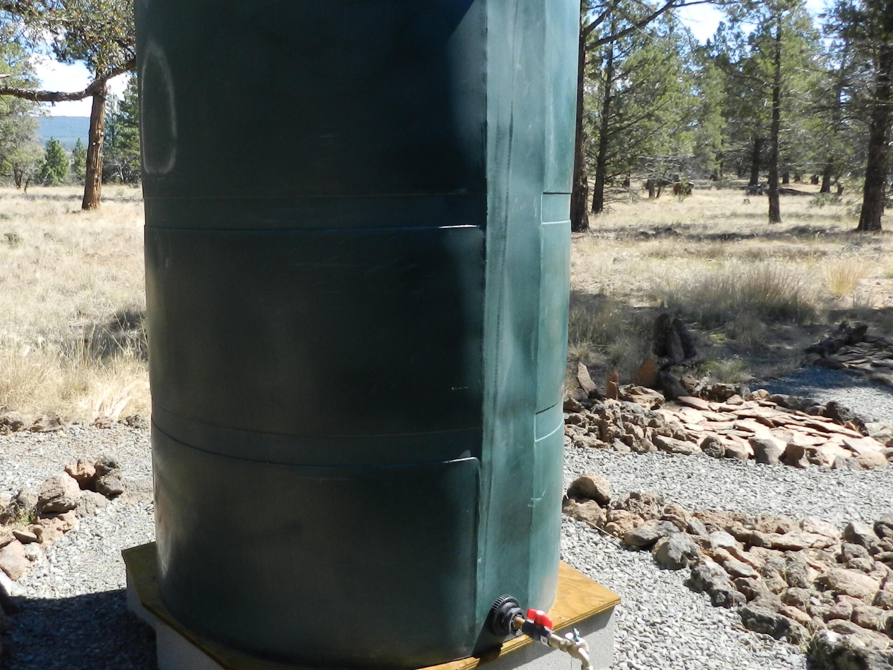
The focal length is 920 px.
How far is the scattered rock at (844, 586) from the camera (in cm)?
318.5
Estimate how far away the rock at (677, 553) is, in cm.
353.4
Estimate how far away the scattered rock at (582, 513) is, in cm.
383.2
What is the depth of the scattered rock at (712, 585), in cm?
313.8
